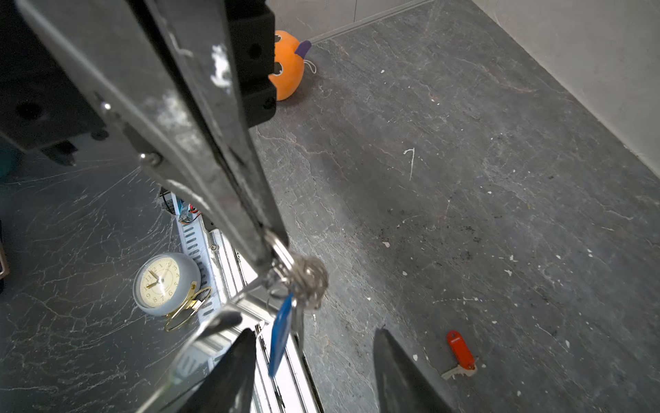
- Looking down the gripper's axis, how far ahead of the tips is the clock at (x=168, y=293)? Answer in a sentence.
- The clock at (x=168, y=293) lies ahead of the gripper tips, along the gripper axis, by 18.9 cm.
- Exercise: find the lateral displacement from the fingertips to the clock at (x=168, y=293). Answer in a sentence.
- The TCP must translate sideways to align with the clock at (x=168, y=293), by 21.1 cm left.
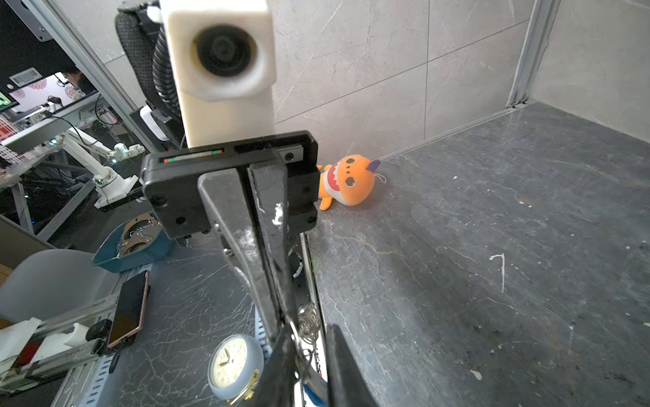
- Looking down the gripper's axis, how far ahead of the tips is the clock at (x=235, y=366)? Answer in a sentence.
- The clock at (x=235, y=366) lies ahead of the gripper tips, along the gripper axis, by 15.3 cm.
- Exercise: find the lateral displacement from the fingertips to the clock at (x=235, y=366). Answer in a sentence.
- The TCP must translate sideways to align with the clock at (x=235, y=366), by 11.5 cm left.
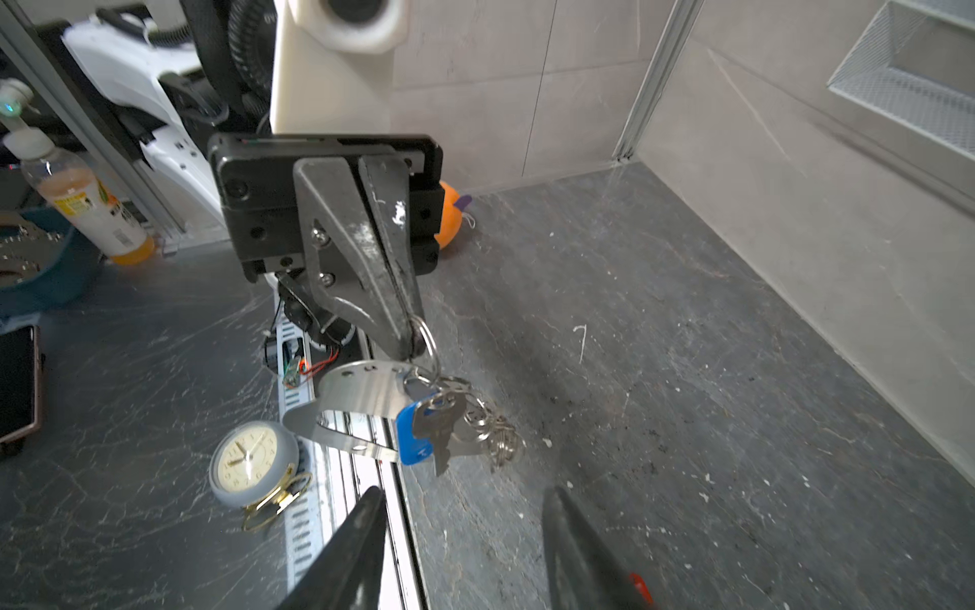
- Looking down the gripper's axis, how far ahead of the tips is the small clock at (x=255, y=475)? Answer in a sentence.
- The small clock at (x=255, y=475) lies ahead of the gripper tips, along the gripper axis, by 19.7 cm.
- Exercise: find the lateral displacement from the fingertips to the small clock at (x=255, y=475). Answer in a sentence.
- The TCP must translate sideways to align with the small clock at (x=255, y=475), by 22.7 cm left.
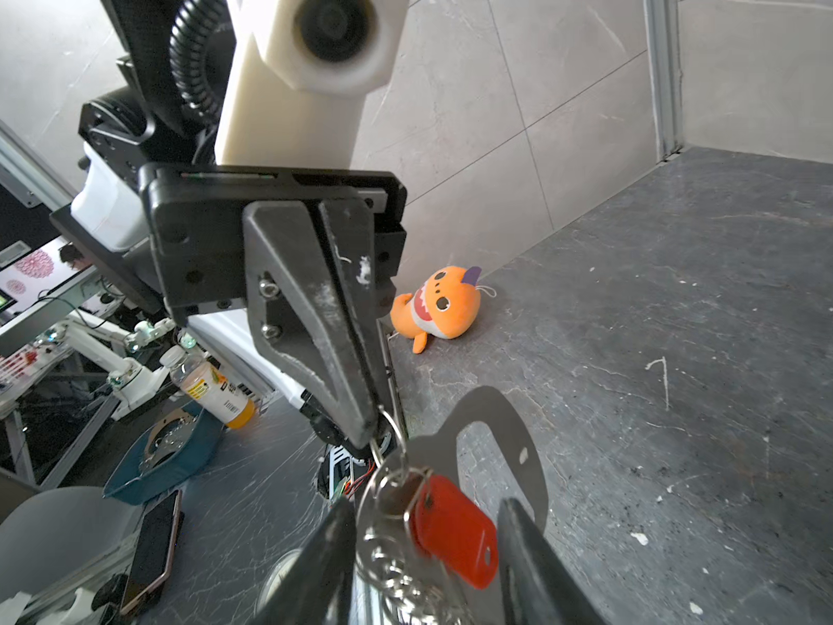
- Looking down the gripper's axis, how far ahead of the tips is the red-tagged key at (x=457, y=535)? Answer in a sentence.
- The red-tagged key at (x=457, y=535) lies ahead of the gripper tips, along the gripper axis, by 0.7 cm.
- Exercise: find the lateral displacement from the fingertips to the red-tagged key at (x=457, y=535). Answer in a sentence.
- The TCP must translate sideways to align with the red-tagged key at (x=457, y=535), by 1.1 cm right.
